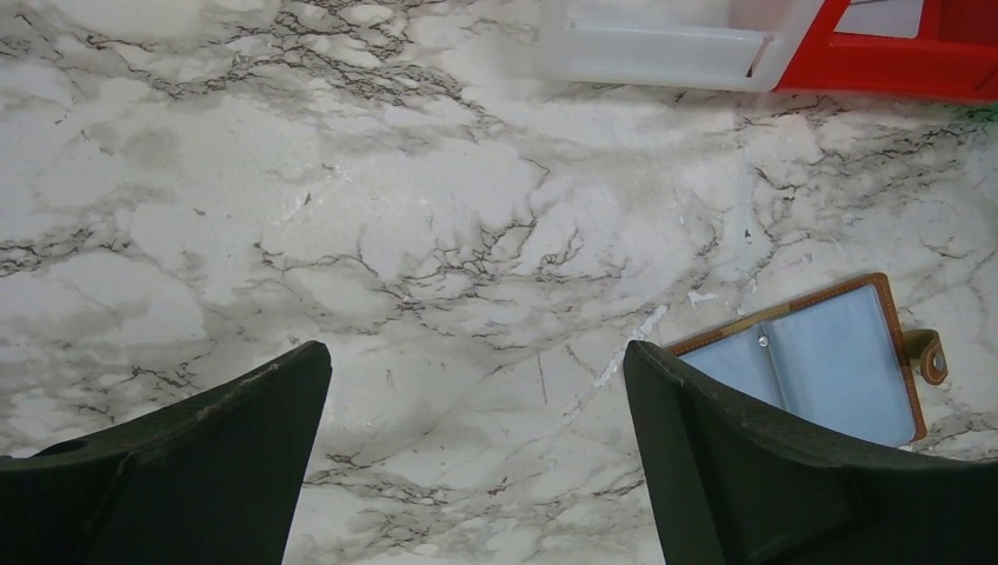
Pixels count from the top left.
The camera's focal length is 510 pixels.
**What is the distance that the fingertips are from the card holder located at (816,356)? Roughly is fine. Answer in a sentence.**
I estimate 0.23 m.

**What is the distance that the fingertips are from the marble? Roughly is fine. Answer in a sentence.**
I estimate 0.17 m.

